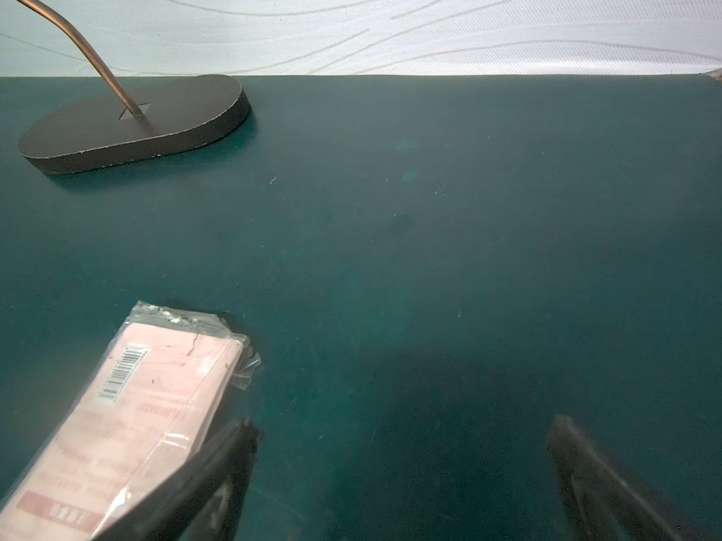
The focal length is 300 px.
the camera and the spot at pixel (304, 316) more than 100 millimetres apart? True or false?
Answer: True
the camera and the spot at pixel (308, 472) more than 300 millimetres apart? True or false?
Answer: False
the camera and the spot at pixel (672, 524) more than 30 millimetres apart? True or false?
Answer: True
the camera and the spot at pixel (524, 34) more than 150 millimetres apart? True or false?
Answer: True
